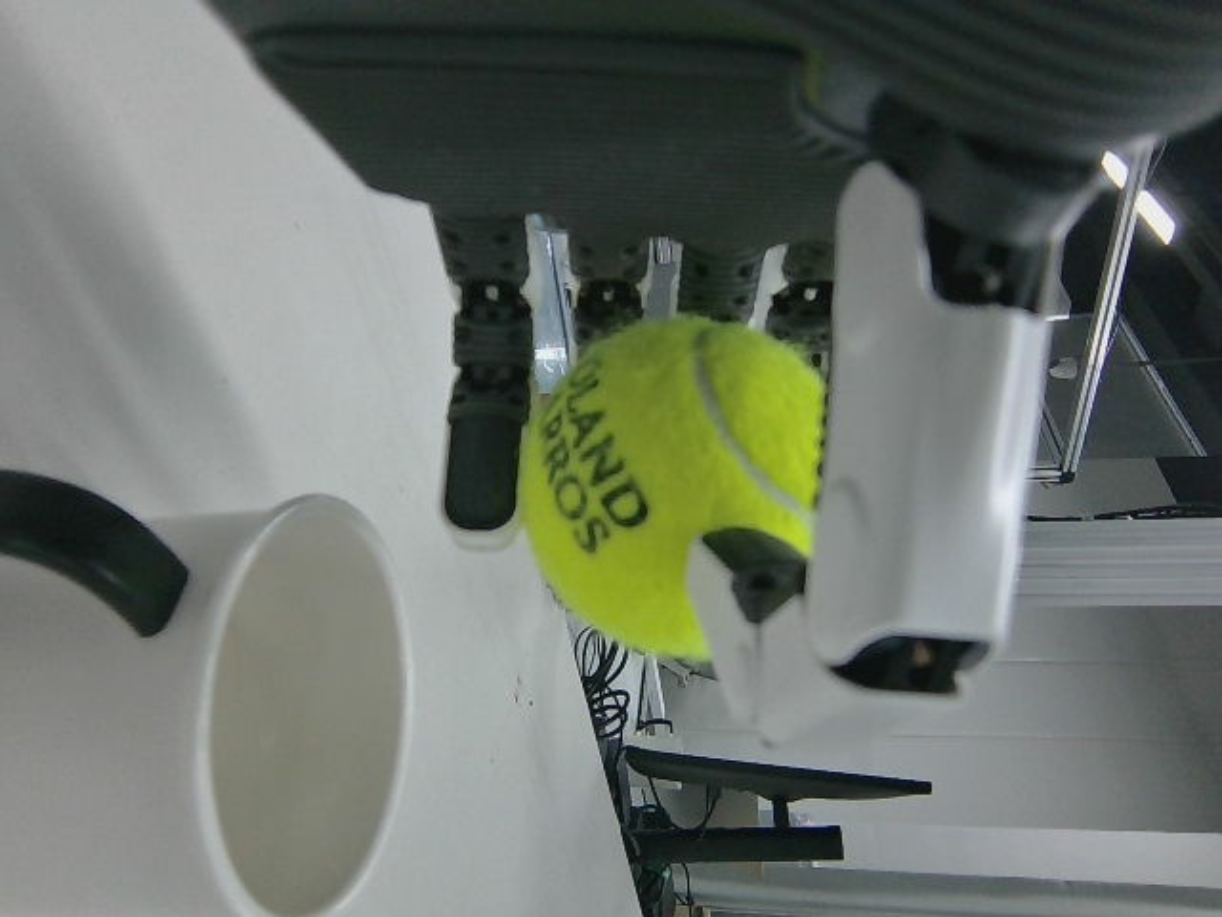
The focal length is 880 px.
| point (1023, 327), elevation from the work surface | 21 cm |
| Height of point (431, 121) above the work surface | 16 cm |
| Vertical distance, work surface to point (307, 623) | 6 cm |
